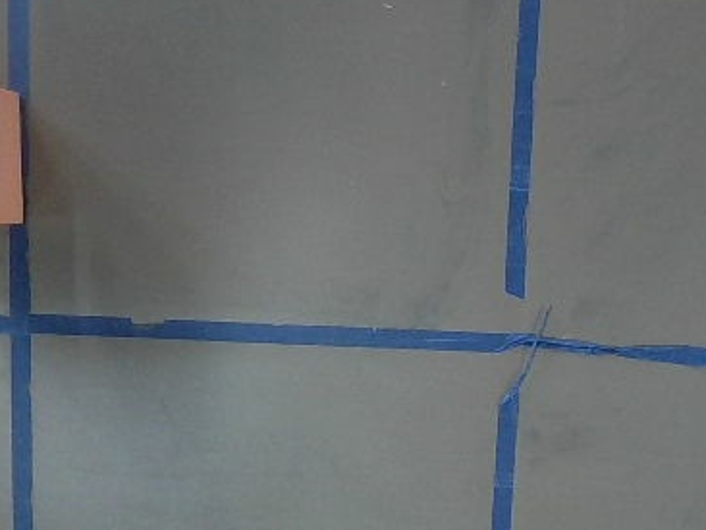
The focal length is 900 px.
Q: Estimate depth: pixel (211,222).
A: 0.453m
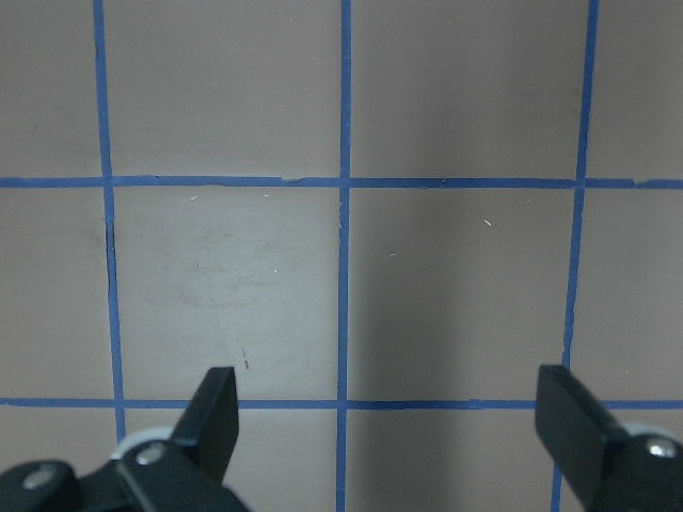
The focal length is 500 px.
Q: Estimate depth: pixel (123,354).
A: 0.532m
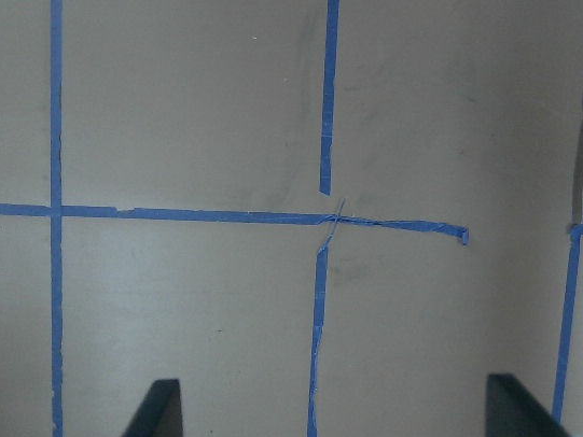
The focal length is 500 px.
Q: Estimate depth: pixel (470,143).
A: 0.454m
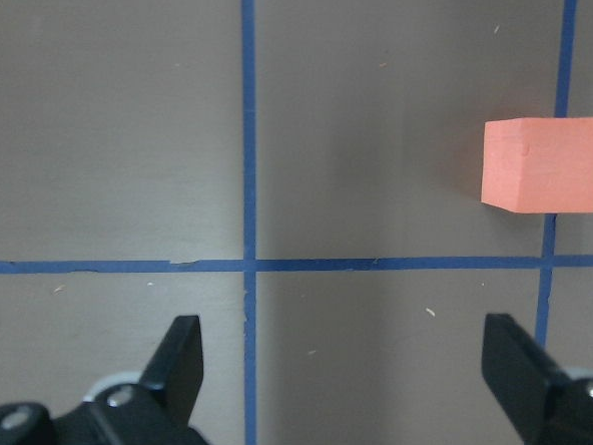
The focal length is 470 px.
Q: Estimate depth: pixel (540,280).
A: 0.380m
